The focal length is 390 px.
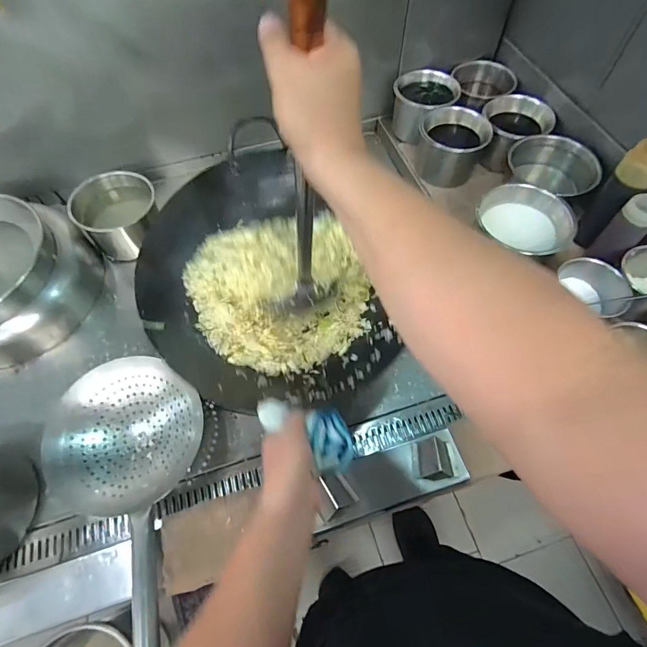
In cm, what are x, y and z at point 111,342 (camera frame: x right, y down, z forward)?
(-44.3, 4.0, 80.4)

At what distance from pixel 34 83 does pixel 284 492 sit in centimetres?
91.1

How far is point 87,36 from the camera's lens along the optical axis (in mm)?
735

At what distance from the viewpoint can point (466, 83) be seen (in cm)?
96.7

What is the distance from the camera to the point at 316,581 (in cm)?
117.9

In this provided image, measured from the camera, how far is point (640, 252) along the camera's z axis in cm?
68.6

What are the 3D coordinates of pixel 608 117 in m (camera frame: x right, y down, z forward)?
(0.552, -0.399, 0.749)

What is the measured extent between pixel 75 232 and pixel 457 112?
0.865 meters

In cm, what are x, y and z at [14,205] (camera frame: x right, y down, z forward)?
(-59.5, -22.8, 74.4)

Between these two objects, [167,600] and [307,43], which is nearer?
[307,43]

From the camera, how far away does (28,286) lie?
733 millimetres

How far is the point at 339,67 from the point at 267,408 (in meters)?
0.370

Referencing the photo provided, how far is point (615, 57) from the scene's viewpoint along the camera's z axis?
0.704m

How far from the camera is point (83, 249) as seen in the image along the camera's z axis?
820mm

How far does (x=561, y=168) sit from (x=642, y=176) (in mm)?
169

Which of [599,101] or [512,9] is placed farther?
[512,9]

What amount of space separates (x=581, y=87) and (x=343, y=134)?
78.8 cm

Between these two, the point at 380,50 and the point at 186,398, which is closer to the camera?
the point at 186,398

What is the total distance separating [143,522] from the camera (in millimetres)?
562

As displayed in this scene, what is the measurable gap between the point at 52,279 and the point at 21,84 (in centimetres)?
38.7

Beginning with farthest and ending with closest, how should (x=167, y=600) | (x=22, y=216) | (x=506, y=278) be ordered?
(x=22, y=216)
(x=167, y=600)
(x=506, y=278)

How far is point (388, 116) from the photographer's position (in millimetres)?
1000

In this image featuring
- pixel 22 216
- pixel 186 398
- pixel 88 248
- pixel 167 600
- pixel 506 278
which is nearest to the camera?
pixel 506 278
